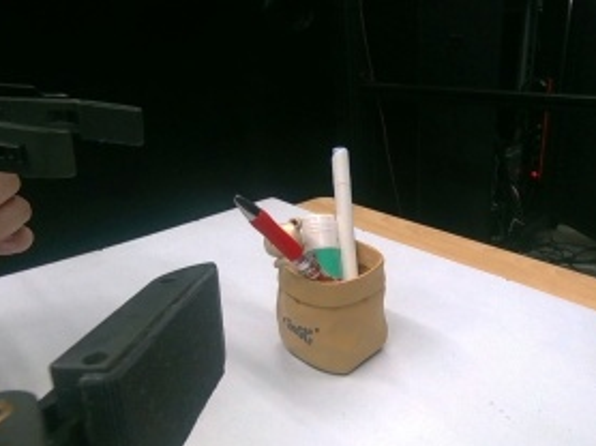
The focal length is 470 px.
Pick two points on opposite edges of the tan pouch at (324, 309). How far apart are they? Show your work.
Real size ≈ 7.8 cm
Opposite edges: (277, 311), (382, 307)
Size in pixels = √((382 - 277)² + (311 - 307)²) = 105 px
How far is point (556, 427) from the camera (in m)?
0.285
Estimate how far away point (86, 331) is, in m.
0.394
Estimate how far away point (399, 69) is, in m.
1.483
